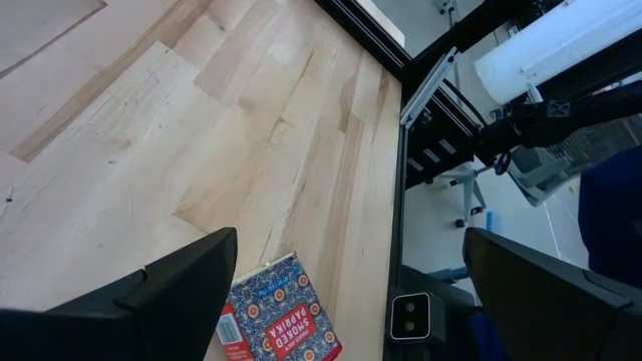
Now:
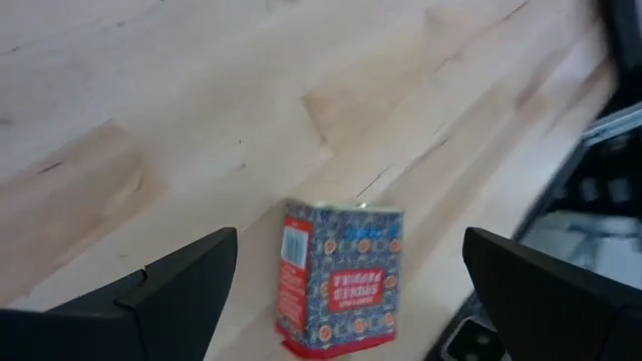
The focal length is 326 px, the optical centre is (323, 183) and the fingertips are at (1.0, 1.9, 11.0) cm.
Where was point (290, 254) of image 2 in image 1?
[227, 336]
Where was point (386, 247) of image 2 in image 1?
[297, 285]
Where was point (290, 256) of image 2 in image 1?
[228, 338]
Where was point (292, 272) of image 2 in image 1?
[236, 349]
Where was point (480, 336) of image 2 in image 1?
[408, 305]
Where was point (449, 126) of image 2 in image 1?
[302, 171]
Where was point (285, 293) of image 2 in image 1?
out of view
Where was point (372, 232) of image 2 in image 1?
[280, 281]
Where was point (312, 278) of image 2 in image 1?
[252, 343]
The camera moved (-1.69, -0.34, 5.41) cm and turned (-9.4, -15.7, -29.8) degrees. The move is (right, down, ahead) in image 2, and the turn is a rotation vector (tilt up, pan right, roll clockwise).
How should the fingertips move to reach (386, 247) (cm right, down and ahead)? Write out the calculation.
In image 1: (297, 285)
Lens distortion: small
Corrected for the turn = (297, 285) rotated by (9.4, 15.7, 29.8) degrees = (350, 228)
Parallax in x = 350 − 386 = -36 px
Pixels from centre = 350 − 323 = 27 px
Depth = (focal length × move right − pixels from centre × move ahead) / parallax = (326 × (-1.69) − 27 × 5.41) / (-36) = (-550.94 − 146.07) / (-36) = -697.01 / (-36) = 19.4 cm
Right of the camera = (x − centre x) × depth / focal length = (386 − 323) × 19.4 / 326 = 3.7 cm
Down from the camera = (y − centre y) × depth / focal length = (247 − 183) × 19.4 / 326 = 3.8 cm
From the fingertips = (right, down, depth) − fingertips = (3.7, 3.8, 19.4) − (1.0, 1.9, 11.0) = (2.7, 1.9, 8.4) cm
Between the fingers? no
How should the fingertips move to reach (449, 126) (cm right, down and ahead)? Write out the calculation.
In image 1: (302, 171)
Lens distortion: small
Corrected for the turn = (302, 171) rotated by (9.4, 15.7, 29.8) degrees = (412, 132)
Parallax in x = 412 − 449 = -37 px
Pixels from centre = 412 − 323 = 89 px
Depth = (focal length × move right − pixels from centre × move ahead) / parallax = (326 × (-1.69) − 89 × 5.41) / (-37) = (-550.94 − 481.49) / (-37) = -1032.43 / (-37) = 27.9 cm
Right of the camera = (x − centre x) × depth / focal length = (449 − 323) × 27.9 / 326 = 10.8 cm
Down from the camera = (y − centre y) × depth / focal length = (126 − 183) × 27.9 / 326 = -4.9 cm
From the fingertips = (right, down, depth) − fingertips = (10.8, -4.9, 27.9) − (1.0, 1.9, 11.0) = (9.8, -6.8, 16.9) cm
Between the fingers? no
